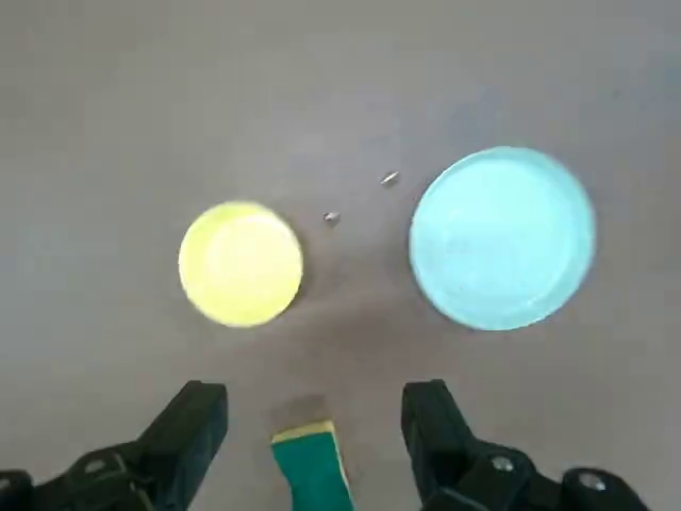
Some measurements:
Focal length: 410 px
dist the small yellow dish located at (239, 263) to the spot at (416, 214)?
18.9 centimeters

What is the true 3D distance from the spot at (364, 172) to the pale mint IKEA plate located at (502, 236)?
15.9 centimeters

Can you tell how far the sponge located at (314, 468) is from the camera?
44.1 centimeters

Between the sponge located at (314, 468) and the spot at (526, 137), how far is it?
41.2 centimeters

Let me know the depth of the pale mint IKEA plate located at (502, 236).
42.8 centimeters

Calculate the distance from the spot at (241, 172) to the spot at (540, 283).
33.3 centimeters

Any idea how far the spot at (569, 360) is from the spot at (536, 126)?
25.3 centimeters

